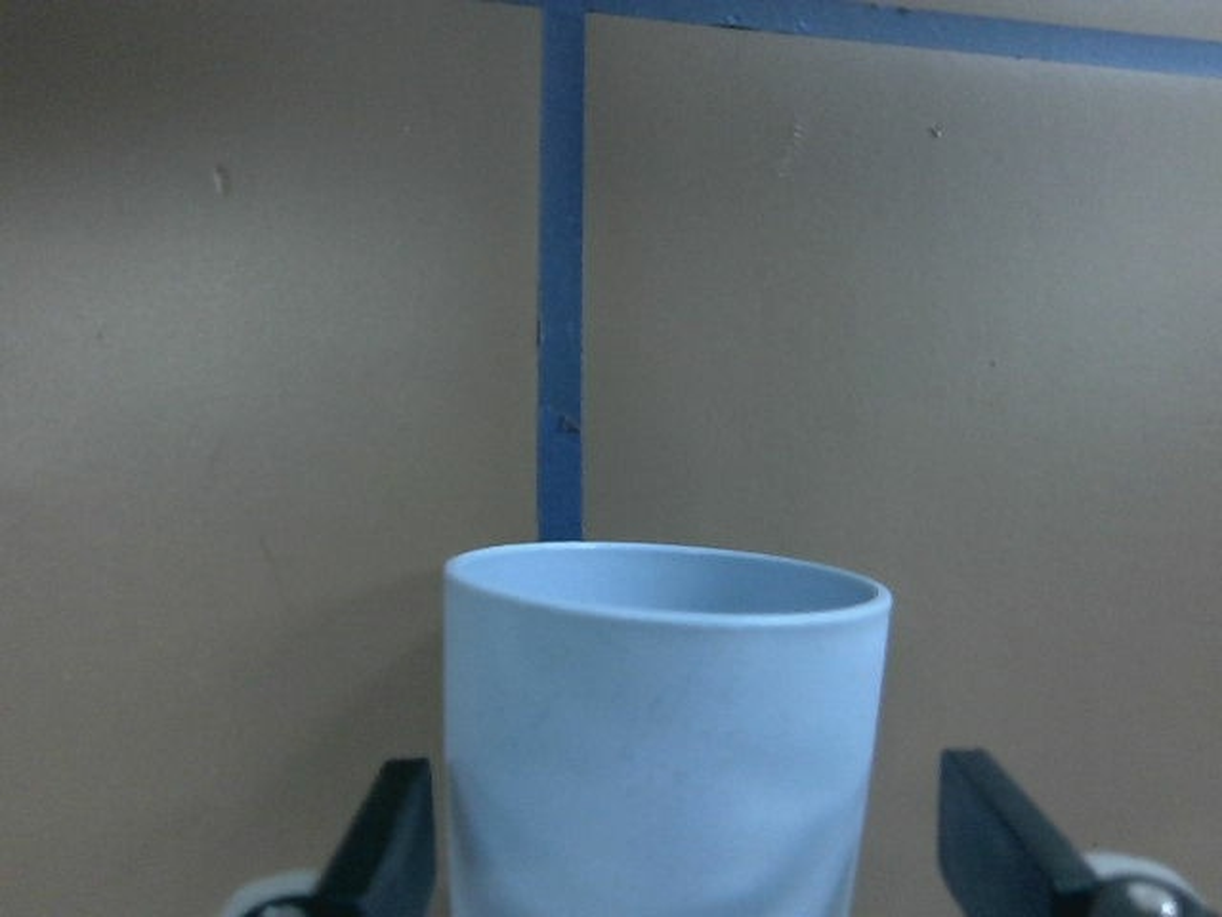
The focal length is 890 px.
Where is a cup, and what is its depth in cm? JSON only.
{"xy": [663, 705], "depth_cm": 13.4}
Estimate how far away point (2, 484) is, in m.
0.183
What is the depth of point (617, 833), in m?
0.134
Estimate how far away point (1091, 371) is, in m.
0.224
